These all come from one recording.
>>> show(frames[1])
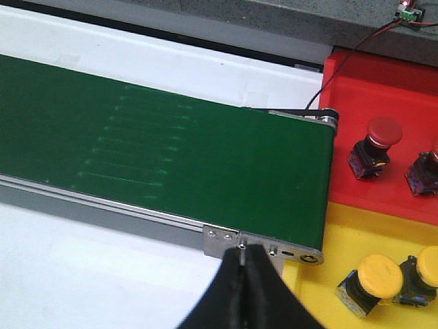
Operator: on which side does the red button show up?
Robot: right
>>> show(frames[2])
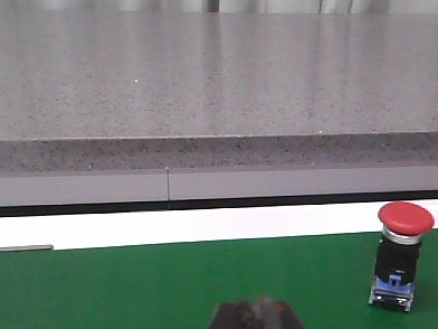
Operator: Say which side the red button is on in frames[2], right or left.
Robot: right
